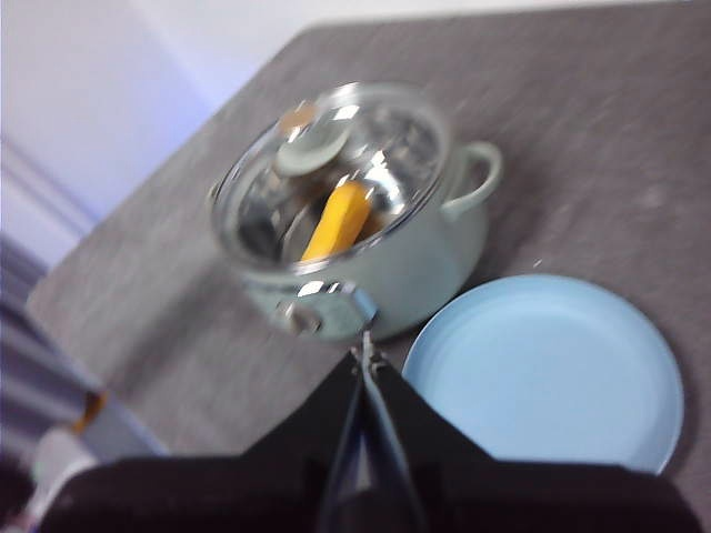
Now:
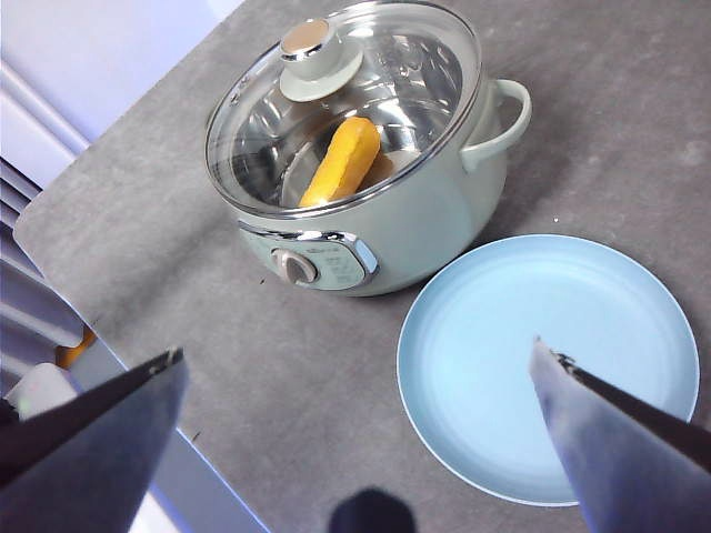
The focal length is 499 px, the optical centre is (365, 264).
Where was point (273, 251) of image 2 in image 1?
[279, 304]
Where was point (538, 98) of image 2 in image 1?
[511, 157]
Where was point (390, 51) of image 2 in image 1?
[372, 127]
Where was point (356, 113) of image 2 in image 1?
[346, 181]
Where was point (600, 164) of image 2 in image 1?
[572, 212]
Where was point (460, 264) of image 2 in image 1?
[453, 307]
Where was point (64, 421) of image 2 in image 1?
on the gripper
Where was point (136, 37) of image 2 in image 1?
[137, 123]
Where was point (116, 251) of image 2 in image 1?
[125, 320]
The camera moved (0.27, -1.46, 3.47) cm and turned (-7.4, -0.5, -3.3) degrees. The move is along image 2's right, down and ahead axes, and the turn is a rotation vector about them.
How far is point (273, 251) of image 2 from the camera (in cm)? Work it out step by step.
Same point in image 1: (279, 304)
Lens distortion: small
Corrected for the turn = (279, 304) rotated by (7.4, 0.5, 3.3) degrees = (283, 235)
Parallax in y = 235 - 251 = -16 px
Pixels from centre = 235 - 264 = -29 px
Depth = (focal length * move down - pixels from centre * move ahead) / parallax = (499 * (-1.46) - (-29) * 3.47) / (-16) = (-728.54 - (-100.63)) / (-16) = -627.91 / (-16) = 39.2 cm
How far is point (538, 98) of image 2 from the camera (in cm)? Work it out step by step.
Same point in image 1: (511, 157)
Lens distortion: small
Corrected for the turn = (511, 157) rotated by (7.4, 0.5, 3.3) degrees = (529, 96)
Parallax in x = 529 - 538 = -9 px, too small to triangulate
Estimated depth ≈ 52.0 cm
